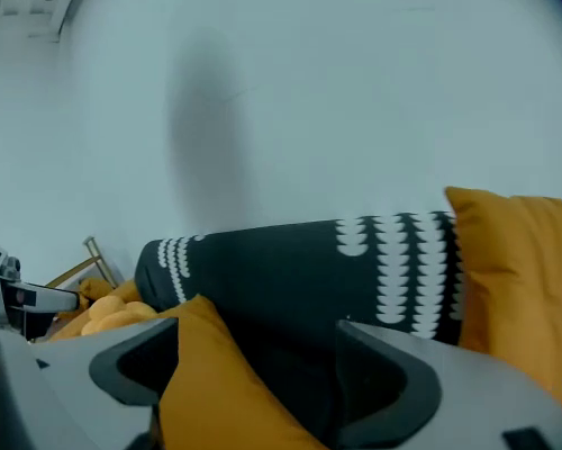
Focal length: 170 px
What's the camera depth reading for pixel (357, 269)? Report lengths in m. 0.269 m
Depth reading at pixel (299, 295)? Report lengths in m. 0.312 m
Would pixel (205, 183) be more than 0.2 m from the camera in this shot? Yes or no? yes
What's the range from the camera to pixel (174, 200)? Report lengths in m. 0.459 m
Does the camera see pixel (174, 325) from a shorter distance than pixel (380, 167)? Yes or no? yes
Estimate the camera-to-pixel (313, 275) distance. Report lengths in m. 0.301 m
